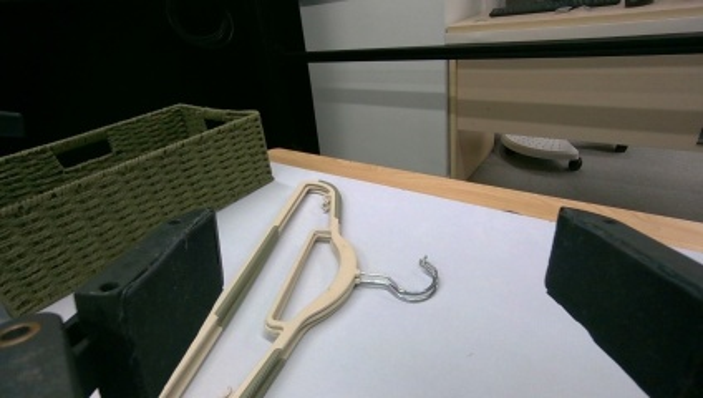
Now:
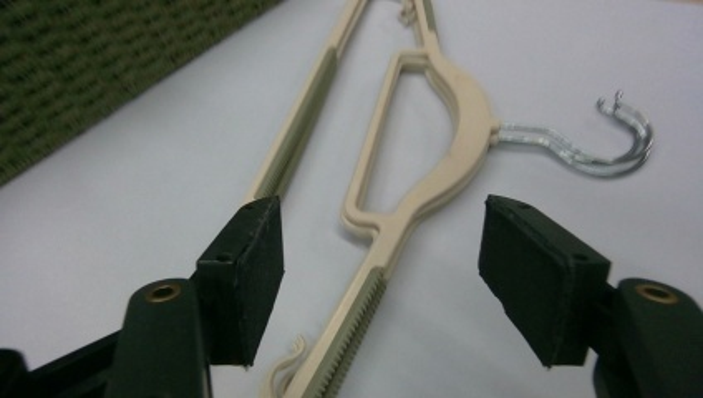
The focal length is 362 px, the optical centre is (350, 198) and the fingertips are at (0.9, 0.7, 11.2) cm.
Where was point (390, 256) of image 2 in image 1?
[286, 344]
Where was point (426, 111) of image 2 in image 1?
[326, 265]
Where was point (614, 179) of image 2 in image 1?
[417, 303]
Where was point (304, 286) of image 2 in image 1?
[236, 364]
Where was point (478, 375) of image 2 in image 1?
out of view
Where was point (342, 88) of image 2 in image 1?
[278, 250]
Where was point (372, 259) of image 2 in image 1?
[275, 345]
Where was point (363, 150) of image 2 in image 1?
[283, 286]
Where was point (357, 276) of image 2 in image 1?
[266, 356]
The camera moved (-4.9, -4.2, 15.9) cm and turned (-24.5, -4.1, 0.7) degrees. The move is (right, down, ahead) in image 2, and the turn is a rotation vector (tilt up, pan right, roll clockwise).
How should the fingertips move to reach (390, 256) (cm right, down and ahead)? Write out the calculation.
Same point in image 1: (286, 344)
Lens distortion: small
Corrected for the turn = (286, 344) rotated by (24.5, 4.1, -0.7) degrees = (317, 182)
Disparity in y = 182 - 256 = -74 px
Pixels from centre = 182 - 198 = -16 px
Depth = (focal length × move down - pixels from centre × move ahead) / disparity = (362 × (-4.2) - (-16) × 15.9) / (-74) = (-1520.4 - (-254.4)) / (-74) = -1266 / (-74) = 17.1 cm
Right of the camera = (x - centre x) × depth / focal length = (390 - 350) × 17.1 / 362 = 1.9 cm
Down from the camera = (y - centre y) × depth / focal length = (256 - 198) × 17.1 / 362 = 2.7 cm
From the fingertips = (right, down, depth) - fingertips = (1.9, 2.7, 17.1) - (0.9, 0.7, 11.2) = (1.0, 2.0, 5.9) cm
Between the fingers? no
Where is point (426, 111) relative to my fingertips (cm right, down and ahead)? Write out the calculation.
Same point in image 1: (326, 265)
Lens distortion: small
Corrected for the turn = (326, 265) rotated by (24.5, 4.1, -0.7) degrees = (352, 108)
Disparity in x = 352 - 426 = -74 px
Pixels from centre = 352 - 350 = 2 px
Depth = (focal length × move right - pixels from centre × move ahead) / disparity = (362 × (-4.9) - 2 × 15.9) / (-74) = (-1773.8 - 31.8) / (-74) = -1805.6 / (-74) = 24.4 cm
Right of the camera = (x - centre x) × depth / focal length = (426 - 350) × 24.4 / 362 = 5.1 cm
Down from the camera = (y - centre y) × depth / focal length = (111 - 198) × 24.4 / 362 = -5.9 cm
From the fingertips = (right, down, depth) - fingertips = (5.1, -5.9, 24.4) - (0.9, 0.7, 11.2) = (4.2, -6.6, 13.2) cm
Between the fingers? no
